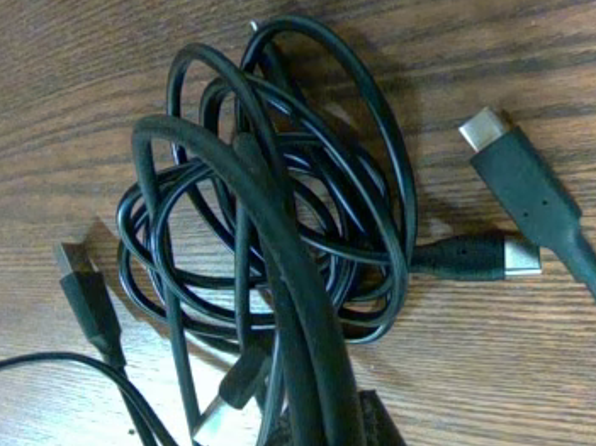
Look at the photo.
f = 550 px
Input: Estimate the camera's range to point (x=350, y=92). (in cm) Roughly is fine.
Output: 13
Input: How far into the scene is point (x=374, y=73), counting from the camera in cm? Roughly is fine.
Output: 13
Input: How far away from the viewer does point (x=544, y=317) sit in cm? Roughly is fine.
Output: 12
Input: Identify the one closer to the camera: point (x=194, y=87) or point (x=347, y=158).
Output: point (x=347, y=158)
